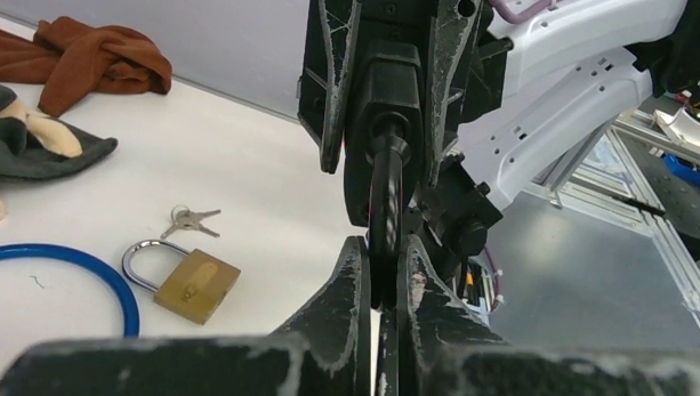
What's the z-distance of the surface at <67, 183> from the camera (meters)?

0.522

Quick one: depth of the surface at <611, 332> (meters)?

0.630

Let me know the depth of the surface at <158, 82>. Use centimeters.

67.0

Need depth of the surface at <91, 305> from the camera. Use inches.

17.2

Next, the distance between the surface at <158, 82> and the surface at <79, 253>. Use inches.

11.5

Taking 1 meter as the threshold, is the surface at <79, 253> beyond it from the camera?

No

